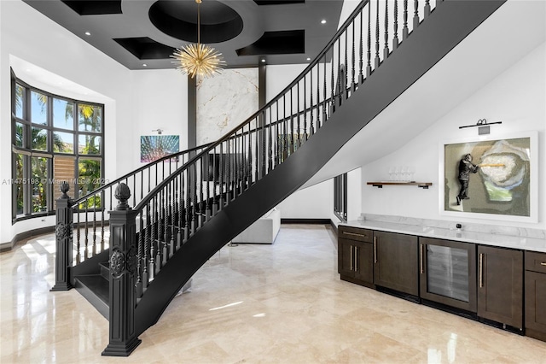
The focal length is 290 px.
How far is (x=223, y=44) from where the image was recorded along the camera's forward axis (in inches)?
315

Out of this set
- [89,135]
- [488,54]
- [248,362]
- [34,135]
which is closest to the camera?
[248,362]

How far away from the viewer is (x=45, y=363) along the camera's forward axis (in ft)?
8.00

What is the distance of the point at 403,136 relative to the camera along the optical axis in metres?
4.13

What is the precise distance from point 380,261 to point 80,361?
3468mm

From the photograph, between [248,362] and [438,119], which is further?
[438,119]

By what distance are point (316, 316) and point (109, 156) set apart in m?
9.08

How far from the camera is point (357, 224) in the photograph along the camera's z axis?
14.6ft

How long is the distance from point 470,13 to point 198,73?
16.3 ft

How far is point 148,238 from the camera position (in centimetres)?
350

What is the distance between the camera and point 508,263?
2.94 m

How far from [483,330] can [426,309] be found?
1.91 feet

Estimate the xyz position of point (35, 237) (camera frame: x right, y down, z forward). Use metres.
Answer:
(-6.23, 1.46, 7.73)

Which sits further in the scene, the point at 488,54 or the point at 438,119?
the point at 438,119

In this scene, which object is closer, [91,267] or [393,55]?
[393,55]

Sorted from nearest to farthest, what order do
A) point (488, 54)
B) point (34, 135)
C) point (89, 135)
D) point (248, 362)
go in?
point (248, 362), point (488, 54), point (34, 135), point (89, 135)

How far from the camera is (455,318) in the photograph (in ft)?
10.7

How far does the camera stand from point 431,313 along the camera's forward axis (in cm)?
339

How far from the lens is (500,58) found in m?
3.12

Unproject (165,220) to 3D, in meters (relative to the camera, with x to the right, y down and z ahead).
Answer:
(-1.22, 0.43, 3.36)

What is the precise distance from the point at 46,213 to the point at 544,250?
10623 millimetres

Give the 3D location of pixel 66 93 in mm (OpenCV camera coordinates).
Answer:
(-6196, -2645, 8828)

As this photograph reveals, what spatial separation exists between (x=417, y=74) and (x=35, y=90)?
9.53 metres
